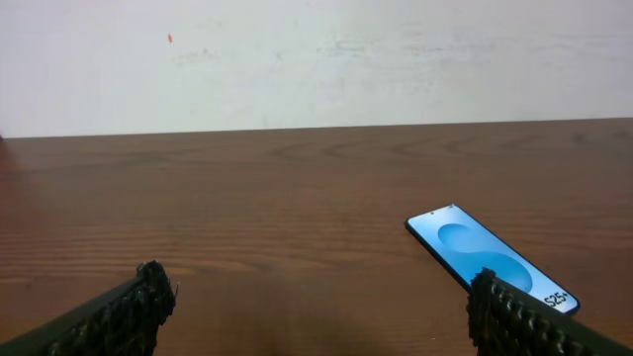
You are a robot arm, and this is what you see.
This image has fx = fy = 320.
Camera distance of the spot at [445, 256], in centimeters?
Approx. 31.8 centimeters.
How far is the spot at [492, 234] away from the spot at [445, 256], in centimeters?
Approx. 6.4 centimeters.
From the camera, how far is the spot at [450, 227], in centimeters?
Approx. 35.3 centimeters.
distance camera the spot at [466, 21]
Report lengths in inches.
Approx. 20.7 inches.
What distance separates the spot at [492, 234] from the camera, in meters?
Approx. 0.340 meters.
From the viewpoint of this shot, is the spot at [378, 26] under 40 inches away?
Yes.
